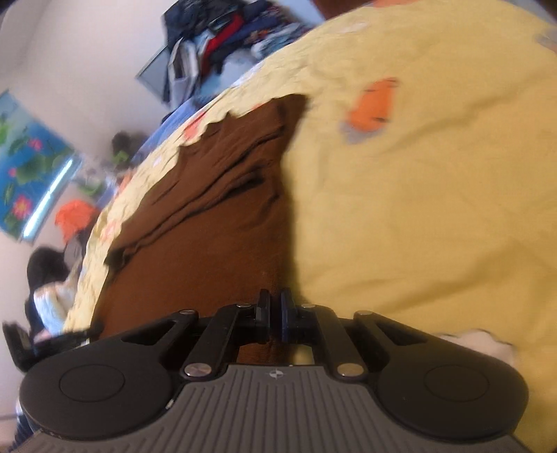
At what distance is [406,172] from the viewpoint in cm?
15.4

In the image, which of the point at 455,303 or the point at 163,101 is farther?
the point at 163,101

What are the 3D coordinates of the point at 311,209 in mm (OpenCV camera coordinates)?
(26, -18, 194)

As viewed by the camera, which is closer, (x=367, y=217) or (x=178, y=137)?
(x=367, y=217)

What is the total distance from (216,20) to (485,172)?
1.96m

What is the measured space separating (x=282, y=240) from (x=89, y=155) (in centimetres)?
301.7

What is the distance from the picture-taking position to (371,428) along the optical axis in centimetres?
3.7

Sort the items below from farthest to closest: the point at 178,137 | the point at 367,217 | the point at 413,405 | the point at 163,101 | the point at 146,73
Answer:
the point at 163,101 > the point at 146,73 > the point at 178,137 > the point at 367,217 > the point at 413,405

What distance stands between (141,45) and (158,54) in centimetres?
23.4

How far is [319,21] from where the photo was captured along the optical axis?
167.3cm

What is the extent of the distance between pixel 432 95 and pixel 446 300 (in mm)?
169

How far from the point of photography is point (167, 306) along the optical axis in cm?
24.9

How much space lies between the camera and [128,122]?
2.44 m

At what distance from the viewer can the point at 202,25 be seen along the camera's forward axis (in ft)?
4.45

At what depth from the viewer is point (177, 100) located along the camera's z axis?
1767 mm

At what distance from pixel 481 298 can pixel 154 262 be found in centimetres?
35.5

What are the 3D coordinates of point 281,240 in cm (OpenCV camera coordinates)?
(0.4, 0.5, 19.1)

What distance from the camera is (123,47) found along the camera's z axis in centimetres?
172.1

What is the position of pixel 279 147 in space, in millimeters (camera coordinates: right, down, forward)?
(3, -88, 257)

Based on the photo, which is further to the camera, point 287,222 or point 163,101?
point 163,101

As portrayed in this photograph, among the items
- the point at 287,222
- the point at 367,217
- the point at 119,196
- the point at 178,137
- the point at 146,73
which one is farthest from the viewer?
the point at 146,73

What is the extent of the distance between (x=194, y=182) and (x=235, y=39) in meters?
1.80

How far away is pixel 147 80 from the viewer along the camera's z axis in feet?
6.75
